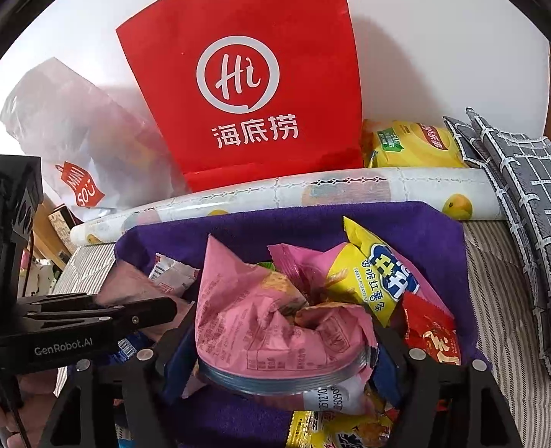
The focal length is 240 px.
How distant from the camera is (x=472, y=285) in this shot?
0.497ft

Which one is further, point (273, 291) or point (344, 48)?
point (344, 48)

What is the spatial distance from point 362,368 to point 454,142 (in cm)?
31.8

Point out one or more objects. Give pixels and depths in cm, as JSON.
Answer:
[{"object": "red packet", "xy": [434, 335], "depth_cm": 9.0}, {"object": "yellow packet", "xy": [339, 435], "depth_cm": 7.2}, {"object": "yellow sweet-potato strip bag", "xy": [381, 270], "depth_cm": 11.8}, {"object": "crumpled pink bag", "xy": [262, 316], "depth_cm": 8.7}, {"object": "red paper bag", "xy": [247, 86], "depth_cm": 19.9}]

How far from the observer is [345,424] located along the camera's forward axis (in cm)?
7.5

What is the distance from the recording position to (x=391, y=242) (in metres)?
0.192

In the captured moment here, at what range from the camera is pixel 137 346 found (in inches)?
6.53

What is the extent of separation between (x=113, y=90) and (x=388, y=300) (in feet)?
1.660

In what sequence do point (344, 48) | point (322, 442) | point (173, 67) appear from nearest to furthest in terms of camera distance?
point (322, 442) < point (344, 48) < point (173, 67)

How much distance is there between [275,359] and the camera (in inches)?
2.88

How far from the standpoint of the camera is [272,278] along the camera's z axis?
0.345 ft

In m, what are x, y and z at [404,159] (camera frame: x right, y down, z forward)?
(0.142, -0.075, 0.227)

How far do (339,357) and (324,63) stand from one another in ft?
0.705

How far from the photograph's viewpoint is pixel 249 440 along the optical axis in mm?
108

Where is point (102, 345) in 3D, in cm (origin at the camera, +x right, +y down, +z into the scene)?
(-8.6, 5.7, 8.1)

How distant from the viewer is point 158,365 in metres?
0.064

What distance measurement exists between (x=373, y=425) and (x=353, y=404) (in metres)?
0.015

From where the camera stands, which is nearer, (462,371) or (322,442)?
(462,371)
